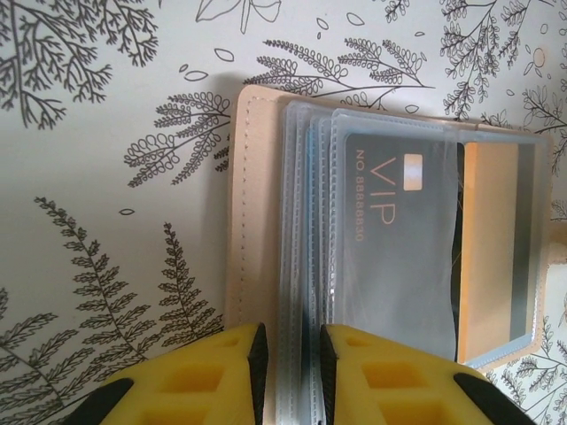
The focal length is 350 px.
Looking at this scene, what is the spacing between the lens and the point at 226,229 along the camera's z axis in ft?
0.319

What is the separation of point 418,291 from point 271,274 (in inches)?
1.98

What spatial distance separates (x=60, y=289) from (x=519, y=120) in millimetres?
186

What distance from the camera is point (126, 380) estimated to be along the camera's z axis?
6.3cm

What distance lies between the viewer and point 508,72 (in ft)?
0.493

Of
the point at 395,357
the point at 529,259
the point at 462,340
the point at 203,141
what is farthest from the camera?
the point at 529,259

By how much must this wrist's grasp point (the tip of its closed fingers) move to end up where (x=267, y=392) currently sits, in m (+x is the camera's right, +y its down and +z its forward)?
(-0.007, 0.018, 0.006)

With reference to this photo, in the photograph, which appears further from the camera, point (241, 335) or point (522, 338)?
point (522, 338)

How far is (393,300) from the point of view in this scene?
107mm

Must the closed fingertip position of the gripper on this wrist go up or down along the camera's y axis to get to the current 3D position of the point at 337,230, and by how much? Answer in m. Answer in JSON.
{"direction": "up", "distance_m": 0.030}

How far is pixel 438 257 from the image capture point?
11.6 cm

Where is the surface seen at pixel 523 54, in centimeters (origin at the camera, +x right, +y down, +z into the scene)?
(10.7, -7.2, 15.4)

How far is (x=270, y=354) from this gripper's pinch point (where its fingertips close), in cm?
1.1

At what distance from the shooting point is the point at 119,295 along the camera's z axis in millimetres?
86

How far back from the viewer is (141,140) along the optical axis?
8.6 cm

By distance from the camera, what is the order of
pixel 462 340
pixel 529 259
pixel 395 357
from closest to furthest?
pixel 395 357, pixel 462 340, pixel 529 259

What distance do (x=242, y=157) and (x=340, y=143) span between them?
27mm

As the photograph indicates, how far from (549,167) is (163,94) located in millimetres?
177

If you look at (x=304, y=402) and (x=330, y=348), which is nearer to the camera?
(x=330, y=348)

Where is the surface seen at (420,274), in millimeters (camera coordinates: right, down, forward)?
(44, 20, 112)

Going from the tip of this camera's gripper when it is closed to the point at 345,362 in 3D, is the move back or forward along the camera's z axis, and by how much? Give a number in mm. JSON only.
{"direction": "back", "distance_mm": 24}

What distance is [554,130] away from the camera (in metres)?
0.169

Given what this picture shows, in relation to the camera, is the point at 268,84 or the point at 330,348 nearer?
the point at 330,348

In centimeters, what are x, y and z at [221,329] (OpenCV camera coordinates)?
(-1.9, 3.3, 9.8)

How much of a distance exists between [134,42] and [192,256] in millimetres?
56

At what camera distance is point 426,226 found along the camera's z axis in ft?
0.366

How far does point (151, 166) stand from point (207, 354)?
0.048 metres
